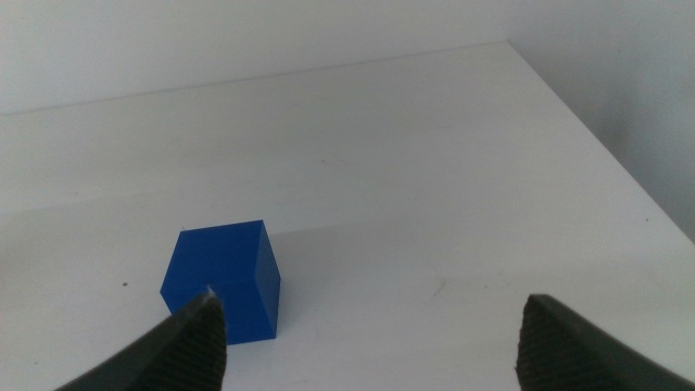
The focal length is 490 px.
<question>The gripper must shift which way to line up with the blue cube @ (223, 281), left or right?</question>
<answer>left</answer>
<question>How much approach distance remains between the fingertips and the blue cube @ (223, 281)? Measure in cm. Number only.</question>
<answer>11.8</answer>
